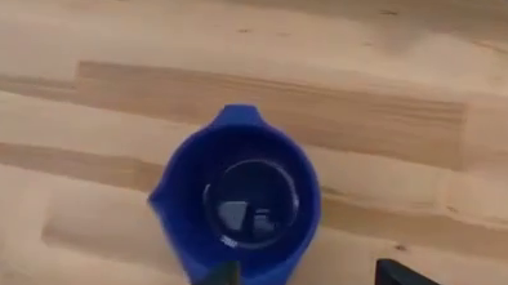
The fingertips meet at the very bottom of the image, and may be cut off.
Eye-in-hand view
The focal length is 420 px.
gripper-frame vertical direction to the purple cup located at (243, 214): Down
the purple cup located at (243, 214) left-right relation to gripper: Left
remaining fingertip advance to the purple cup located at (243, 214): 12.5 centimeters
